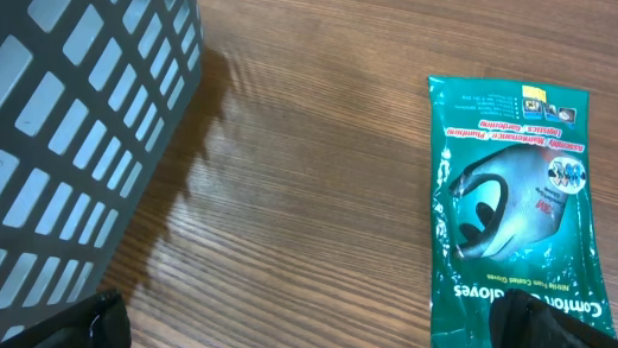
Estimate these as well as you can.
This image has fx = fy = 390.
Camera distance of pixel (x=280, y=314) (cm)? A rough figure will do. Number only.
29

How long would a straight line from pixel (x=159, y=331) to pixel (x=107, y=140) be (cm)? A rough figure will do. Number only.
15

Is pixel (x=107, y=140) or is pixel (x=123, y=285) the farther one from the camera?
pixel (x=123, y=285)

